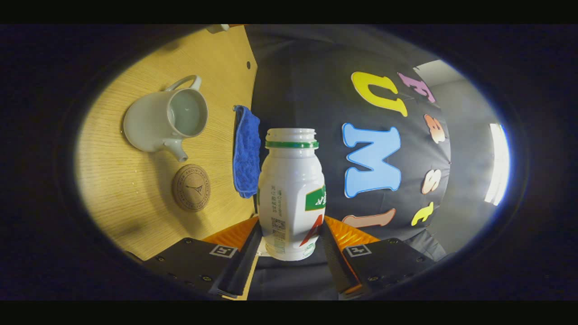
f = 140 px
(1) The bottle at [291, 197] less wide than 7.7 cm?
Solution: yes
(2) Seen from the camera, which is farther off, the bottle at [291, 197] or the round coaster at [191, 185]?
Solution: round coaster
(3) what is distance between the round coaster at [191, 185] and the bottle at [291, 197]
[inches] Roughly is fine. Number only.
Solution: 6
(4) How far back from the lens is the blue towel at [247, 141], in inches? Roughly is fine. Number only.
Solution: 14
